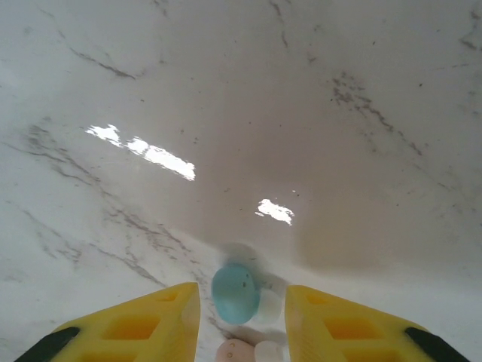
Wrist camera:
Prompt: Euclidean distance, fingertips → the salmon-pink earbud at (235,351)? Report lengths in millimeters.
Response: 42 millimeters

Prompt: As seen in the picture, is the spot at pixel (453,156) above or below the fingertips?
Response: above

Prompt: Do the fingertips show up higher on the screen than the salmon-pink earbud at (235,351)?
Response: yes

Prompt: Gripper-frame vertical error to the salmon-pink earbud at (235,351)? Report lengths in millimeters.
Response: 41 millimeters down

